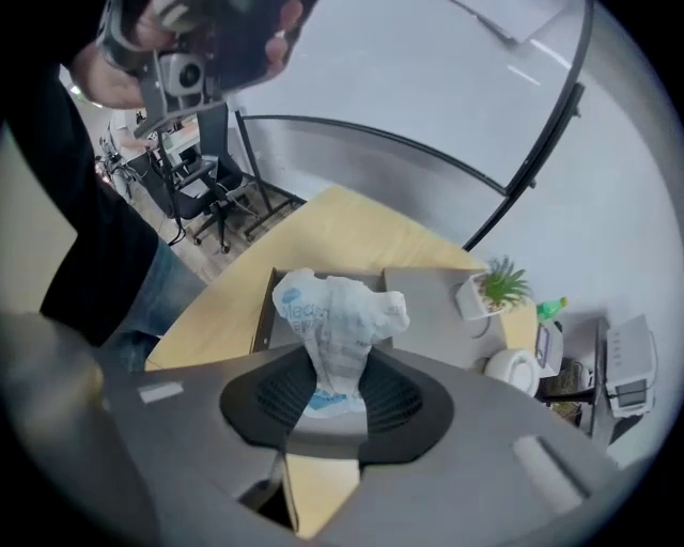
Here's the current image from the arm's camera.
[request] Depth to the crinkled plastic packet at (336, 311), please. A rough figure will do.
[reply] 92 mm
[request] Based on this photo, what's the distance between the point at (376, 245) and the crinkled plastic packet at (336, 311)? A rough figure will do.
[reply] 235 mm
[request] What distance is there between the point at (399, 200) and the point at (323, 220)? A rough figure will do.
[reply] 675 mm
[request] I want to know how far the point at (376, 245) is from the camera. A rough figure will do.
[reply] 305 mm
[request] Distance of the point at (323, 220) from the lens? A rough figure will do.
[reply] 340 mm
